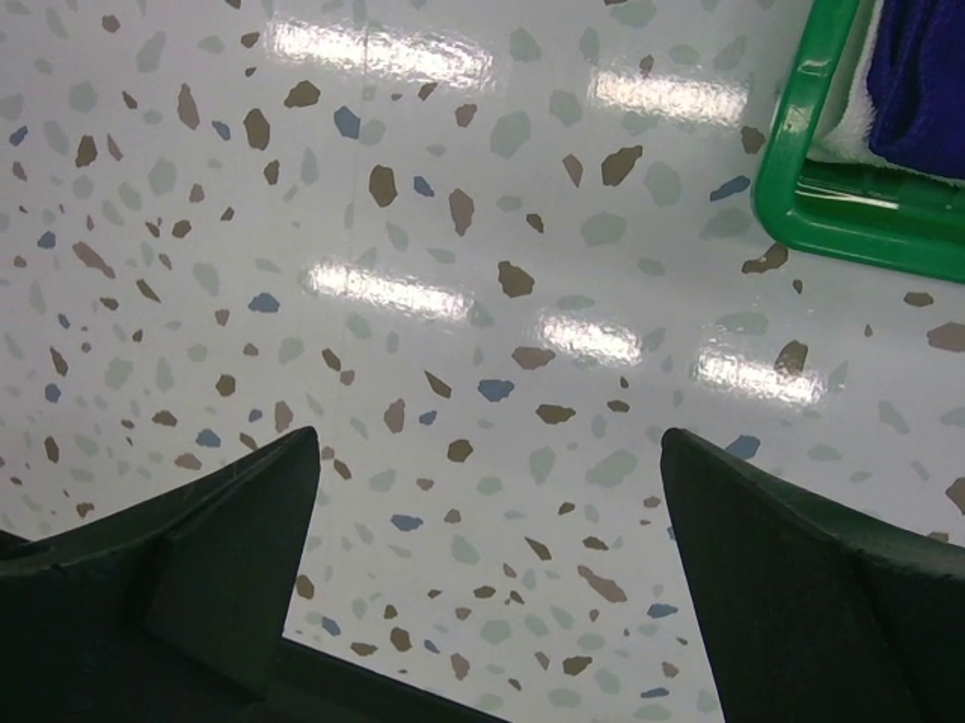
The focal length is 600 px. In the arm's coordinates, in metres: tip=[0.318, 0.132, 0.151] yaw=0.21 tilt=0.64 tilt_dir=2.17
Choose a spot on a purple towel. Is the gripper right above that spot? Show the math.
Purple towel: pixel (915, 79)
Going straight down, the gripper lands at: (573, 327)
Gap right in the picture ≈ 0.108 m
Gap up in the picture ≈ 0.094 m
Picture right, in the arm's axes = (cos(yaw), sin(yaw)) = (cos(0.21), sin(0.21)) = (0.978, 0.208)
Picture up, in the arm's axes = (-sin(yaw), cos(yaw)) = (-0.208, 0.978)
Move = gap right × picture right + gap up × picture up = 0.108 × (0.978, 0.208) + 0.094 × (-0.208, 0.978) = (0.086, 0.114) m
Target = tip + move = (0.318, 0.132) + (0.086, 0.114) = (0.404, 0.246) m
Distance to move = √(0.086² + 0.114²) = 0.143 m
Lined up (within 0.02 m)? 0.143 ≥ 0.02, so no
